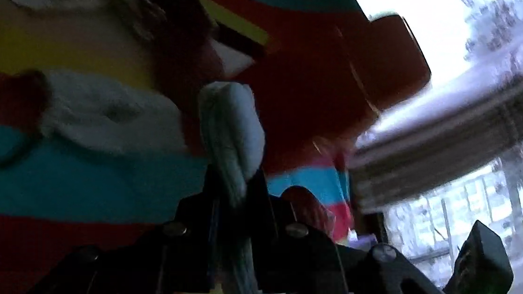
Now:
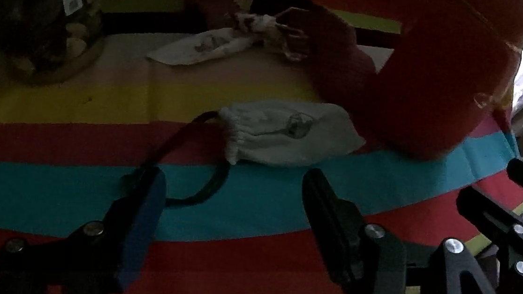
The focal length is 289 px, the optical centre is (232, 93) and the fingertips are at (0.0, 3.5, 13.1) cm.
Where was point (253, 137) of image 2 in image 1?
[72, 112]
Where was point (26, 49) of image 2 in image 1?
out of view
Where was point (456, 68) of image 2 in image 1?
[310, 107]
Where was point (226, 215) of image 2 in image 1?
[28, 189]
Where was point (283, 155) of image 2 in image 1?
[97, 139]
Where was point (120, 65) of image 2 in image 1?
out of view
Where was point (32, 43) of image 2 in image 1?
out of view
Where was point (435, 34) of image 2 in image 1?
[301, 68]
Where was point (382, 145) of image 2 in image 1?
[206, 154]
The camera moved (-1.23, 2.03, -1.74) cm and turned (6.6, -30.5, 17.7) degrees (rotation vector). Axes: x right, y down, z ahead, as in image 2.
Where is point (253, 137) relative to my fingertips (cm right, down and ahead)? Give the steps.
In image 1: (72, 112)
Lens distortion: too large to triangulate
Depth ≈ 23.8 cm
Right of the camera = (x - centre x) × depth / focal length = (253 - 232) × 23.8 / 289 = 1.7 cm
Down from the camera = (y - centre y) × depth / focal length = (137 - 93) × 23.8 / 289 = 3.6 cm
From the fingertips = (right, down, depth) - fingertips = (1.7, 3.6, 23.8) - (0.0, 3.5, 13.1) = (1.7, 0.1, 10.7) cm
Between the fingers? no
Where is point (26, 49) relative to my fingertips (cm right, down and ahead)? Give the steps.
In image 1: out of view, so can't triangulate
Depth ≈ 21.7 cm
Right of the camera ≈ -19.3 cm
Down from the camera ≈ -4.1 cm
From the fingertips = (right, down, depth) - fingertips = (-19.3, -4.1, 21.7) - (0.0, 3.5, 13.1) = (-19.3, -7.6, 8.6) cm
Between the fingers? no
